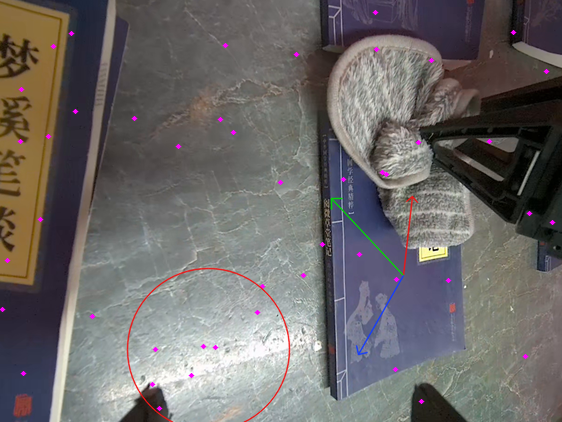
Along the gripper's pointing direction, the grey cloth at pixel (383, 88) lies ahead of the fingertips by 15.7 cm.
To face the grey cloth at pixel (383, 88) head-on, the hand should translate 6.1 cm to the right and 7.0 cm up.
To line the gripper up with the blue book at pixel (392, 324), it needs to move 8.0 cm to the right.
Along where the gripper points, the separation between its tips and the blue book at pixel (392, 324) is 12.3 cm.
